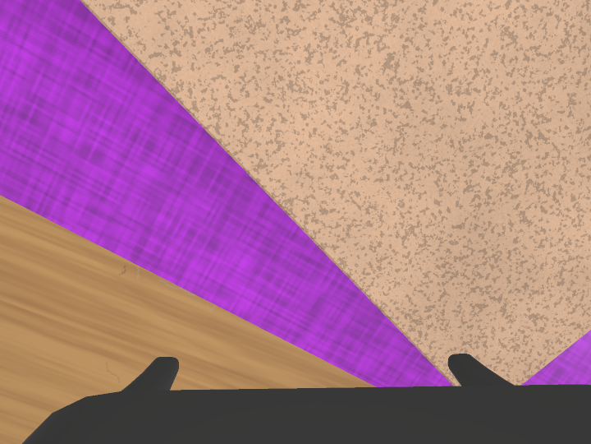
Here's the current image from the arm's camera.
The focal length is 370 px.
end effector to the box at <407, 150> axial (cm): 2.4
fingertip approach distance the point at <243, 44> (cm): 2.3
shift to point the fingers at the box at <407, 150> (cm): 3.1 right / 5.8 up
TCP centering move for the point at <243, 44> (cm): 2.0 left / 8.8 up
